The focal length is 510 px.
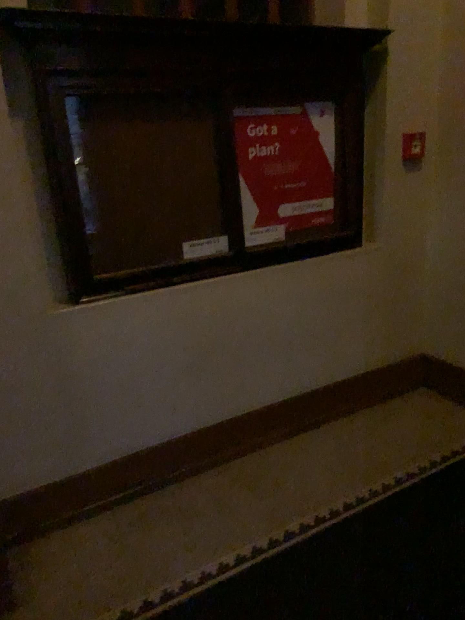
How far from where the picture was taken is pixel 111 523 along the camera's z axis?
2.27 m

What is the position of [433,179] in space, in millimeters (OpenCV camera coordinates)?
(1178, -723, 2994)

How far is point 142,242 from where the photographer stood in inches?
91.9

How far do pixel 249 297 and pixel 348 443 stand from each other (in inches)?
38.2

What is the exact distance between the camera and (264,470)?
2576 mm

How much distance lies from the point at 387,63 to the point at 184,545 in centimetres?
250

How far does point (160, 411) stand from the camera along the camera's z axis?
2.43 metres

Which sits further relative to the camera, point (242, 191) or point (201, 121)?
point (242, 191)

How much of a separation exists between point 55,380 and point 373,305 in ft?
5.94

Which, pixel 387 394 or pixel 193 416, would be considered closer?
pixel 193 416

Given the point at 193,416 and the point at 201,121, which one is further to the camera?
the point at 193,416

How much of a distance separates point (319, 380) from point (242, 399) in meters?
0.51

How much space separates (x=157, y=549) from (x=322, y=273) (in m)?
1.55

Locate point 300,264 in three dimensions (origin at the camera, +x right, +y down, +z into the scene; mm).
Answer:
(358, -204, 2666)

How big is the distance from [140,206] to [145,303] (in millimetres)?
433

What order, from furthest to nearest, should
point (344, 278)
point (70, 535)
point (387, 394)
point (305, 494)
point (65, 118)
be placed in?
point (387, 394) > point (344, 278) > point (305, 494) > point (70, 535) > point (65, 118)

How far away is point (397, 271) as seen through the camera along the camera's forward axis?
305cm

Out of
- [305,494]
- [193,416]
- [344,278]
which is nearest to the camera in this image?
[305,494]

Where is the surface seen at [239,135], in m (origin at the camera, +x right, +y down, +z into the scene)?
(0.04, -0.80, 2.44)

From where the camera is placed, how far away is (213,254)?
2445mm

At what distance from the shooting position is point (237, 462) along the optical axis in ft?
8.69

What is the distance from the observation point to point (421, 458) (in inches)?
102

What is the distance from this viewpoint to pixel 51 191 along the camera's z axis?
2104 mm
